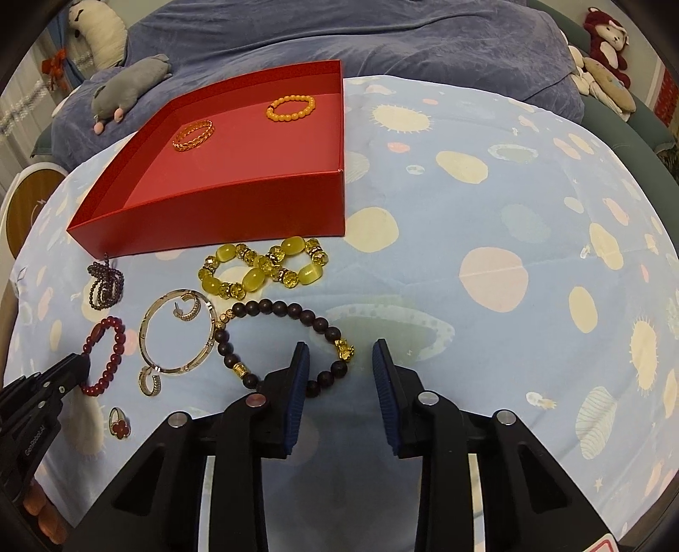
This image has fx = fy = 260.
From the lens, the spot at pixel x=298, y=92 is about 26.1cm away.
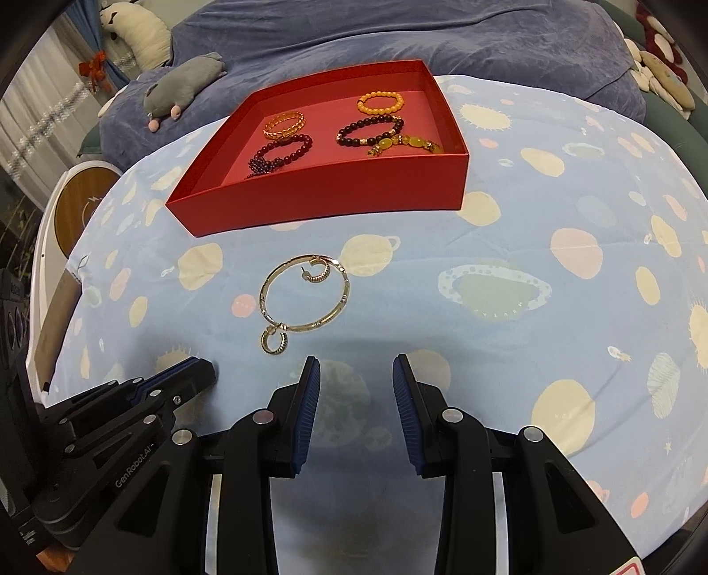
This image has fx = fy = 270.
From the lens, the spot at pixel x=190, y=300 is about 19.7cm away.
